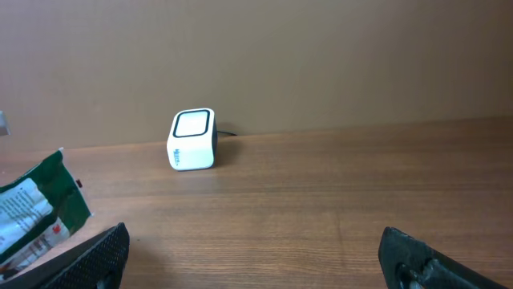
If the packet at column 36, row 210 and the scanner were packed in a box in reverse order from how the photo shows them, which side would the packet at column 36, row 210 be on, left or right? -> right
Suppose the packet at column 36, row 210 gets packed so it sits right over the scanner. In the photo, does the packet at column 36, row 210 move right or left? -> right
